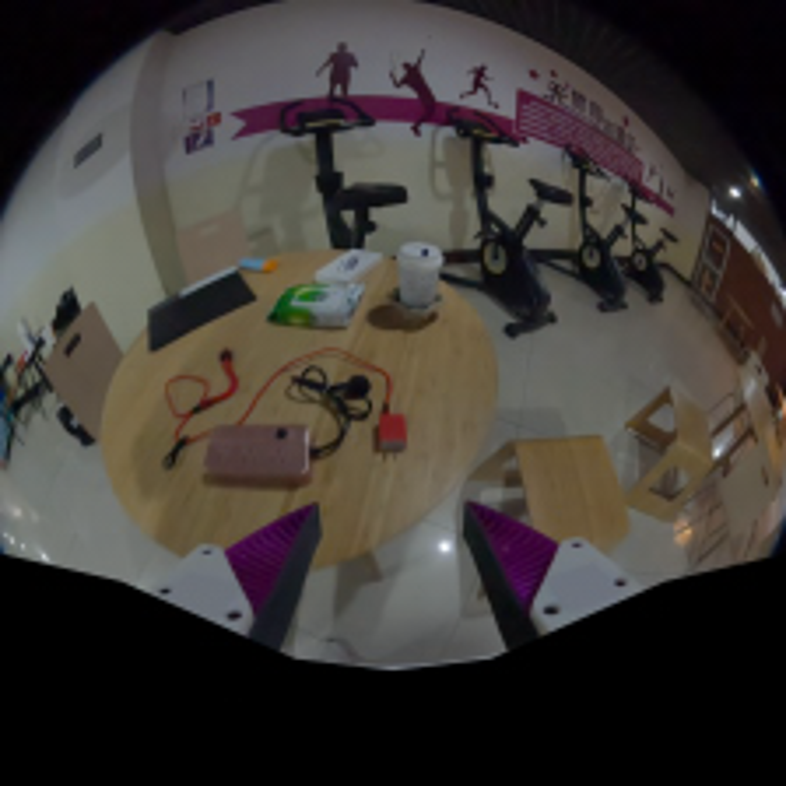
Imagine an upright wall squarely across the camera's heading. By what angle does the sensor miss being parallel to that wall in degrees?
49

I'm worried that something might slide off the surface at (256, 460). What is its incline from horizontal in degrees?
3

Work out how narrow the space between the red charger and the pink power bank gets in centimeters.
10

